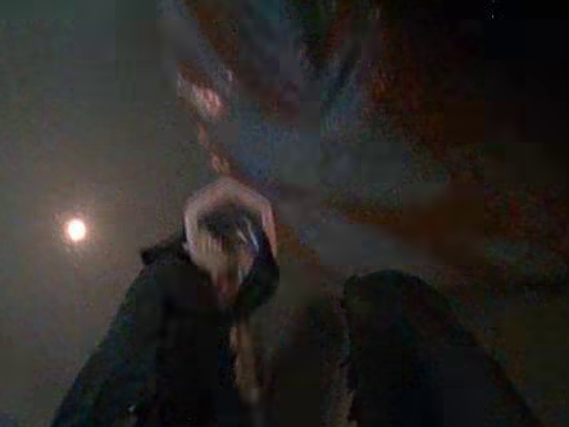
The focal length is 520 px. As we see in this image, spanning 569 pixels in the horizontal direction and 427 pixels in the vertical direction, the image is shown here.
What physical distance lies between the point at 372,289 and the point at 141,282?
4.0 cm

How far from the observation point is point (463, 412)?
0.064 m

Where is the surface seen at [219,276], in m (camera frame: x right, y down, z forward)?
(-0.013, 0.013, 0.104)

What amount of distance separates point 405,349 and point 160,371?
34mm

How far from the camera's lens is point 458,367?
6.9 cm

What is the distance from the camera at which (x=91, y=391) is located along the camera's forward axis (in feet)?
0.203

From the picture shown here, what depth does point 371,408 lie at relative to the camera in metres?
0.074

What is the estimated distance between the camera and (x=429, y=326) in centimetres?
7.7

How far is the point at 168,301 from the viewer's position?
0.078 meters

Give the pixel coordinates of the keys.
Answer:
(227,234)

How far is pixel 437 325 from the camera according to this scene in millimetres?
77

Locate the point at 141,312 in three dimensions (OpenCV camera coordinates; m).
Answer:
(-0.021, 0.014, 0.073)

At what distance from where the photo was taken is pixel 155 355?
64mm

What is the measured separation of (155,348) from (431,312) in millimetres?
42
